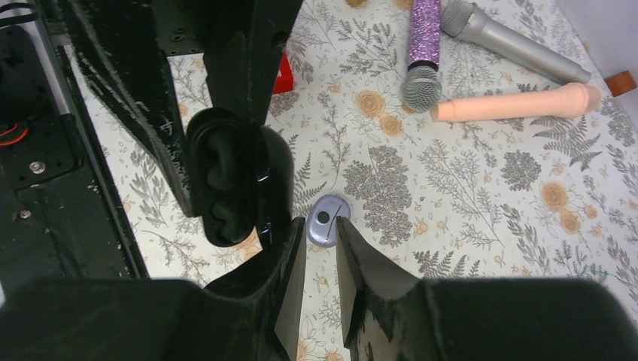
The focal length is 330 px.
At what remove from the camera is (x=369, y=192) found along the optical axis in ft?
1.374

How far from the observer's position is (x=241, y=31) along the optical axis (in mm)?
119

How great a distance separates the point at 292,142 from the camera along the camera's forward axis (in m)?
0.419

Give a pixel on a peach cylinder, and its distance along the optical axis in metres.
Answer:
(519,103), 0.434 metres

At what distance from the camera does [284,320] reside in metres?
0.080

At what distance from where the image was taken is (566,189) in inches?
17.91

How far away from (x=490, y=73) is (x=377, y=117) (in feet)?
0.629

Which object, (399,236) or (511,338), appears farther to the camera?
(399,236)

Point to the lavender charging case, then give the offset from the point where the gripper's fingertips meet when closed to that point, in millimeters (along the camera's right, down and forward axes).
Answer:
[325, 220], offset (5, 24, 228)

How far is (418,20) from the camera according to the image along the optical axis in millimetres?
442

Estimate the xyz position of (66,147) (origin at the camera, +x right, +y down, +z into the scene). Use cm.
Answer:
(-29.9, -4.3, 37.6)

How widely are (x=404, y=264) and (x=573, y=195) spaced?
0.886 feet

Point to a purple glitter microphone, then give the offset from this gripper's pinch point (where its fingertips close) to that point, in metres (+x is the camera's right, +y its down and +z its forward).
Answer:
(422, 45), offset (0.133, -0.201, 0.276)

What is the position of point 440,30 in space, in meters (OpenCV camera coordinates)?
(0.176, -0.228, 0.479)

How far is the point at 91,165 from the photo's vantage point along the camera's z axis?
38.2 centimetres

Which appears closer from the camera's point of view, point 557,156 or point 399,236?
point 399,236

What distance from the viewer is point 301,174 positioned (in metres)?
0.413

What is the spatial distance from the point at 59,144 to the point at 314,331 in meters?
0.371

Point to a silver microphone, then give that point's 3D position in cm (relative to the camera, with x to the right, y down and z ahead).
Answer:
[511, 42], at (26.6, -19.9, 45.3)

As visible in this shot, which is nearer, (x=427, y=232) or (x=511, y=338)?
(x=511, y=338)

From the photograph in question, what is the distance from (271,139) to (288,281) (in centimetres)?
5.7
